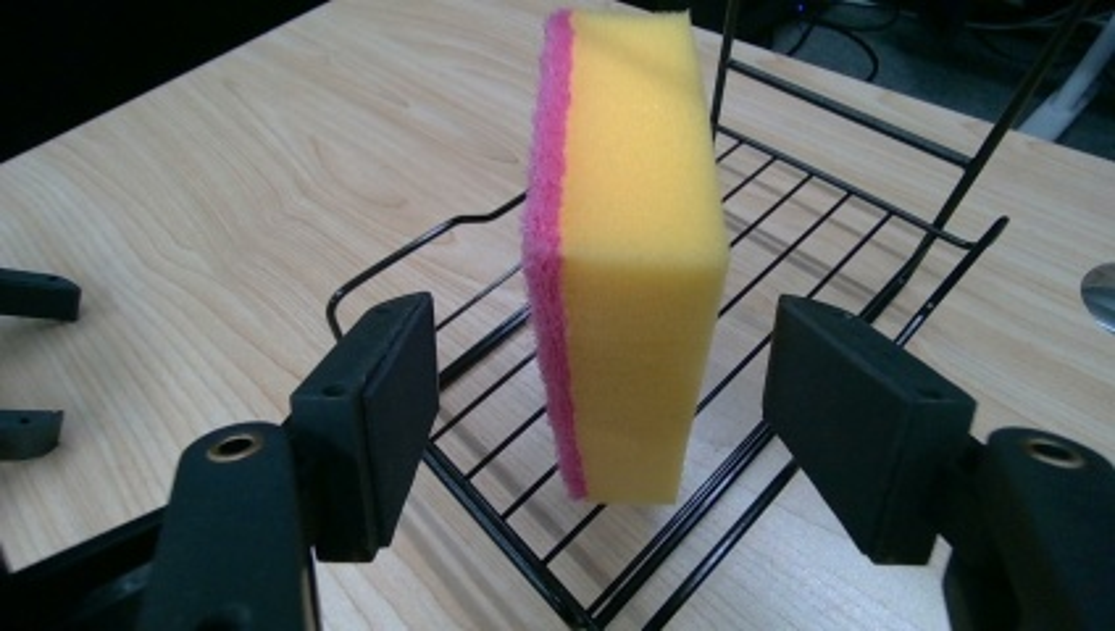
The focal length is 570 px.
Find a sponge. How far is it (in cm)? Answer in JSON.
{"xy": [629, 248], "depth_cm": 7.9}
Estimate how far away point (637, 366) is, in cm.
9.8
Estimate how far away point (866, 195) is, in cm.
22.9
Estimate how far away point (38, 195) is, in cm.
34.5
